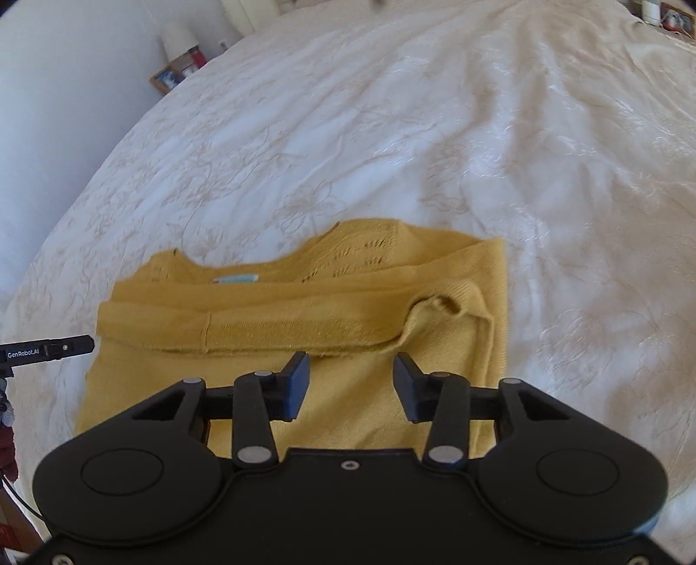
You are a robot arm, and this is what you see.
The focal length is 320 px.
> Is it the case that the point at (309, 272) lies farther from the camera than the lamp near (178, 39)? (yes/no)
No.
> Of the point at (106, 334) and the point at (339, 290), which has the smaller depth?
The point at (339, 290).
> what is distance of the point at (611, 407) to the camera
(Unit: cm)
13.5 cm.
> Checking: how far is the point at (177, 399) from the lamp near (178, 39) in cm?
192.9 cm.
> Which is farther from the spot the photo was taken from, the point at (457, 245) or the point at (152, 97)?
The point at (152, 97).
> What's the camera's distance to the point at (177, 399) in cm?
8.1 cm.
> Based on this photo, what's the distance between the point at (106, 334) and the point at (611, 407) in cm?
48.6 cm.
